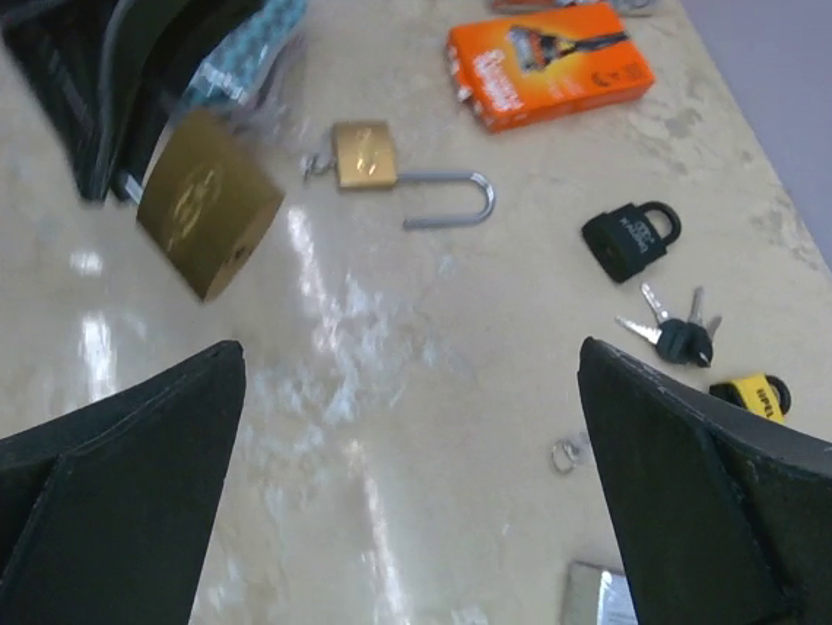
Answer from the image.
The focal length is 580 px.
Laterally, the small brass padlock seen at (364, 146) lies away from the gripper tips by 40mm left.
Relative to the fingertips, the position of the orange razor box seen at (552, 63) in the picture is higher.
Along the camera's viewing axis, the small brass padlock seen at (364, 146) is 454mm out.
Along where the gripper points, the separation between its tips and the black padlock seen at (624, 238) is 236mm.
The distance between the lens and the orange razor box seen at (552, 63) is 515mm.
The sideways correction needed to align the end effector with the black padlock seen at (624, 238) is 166mm right.
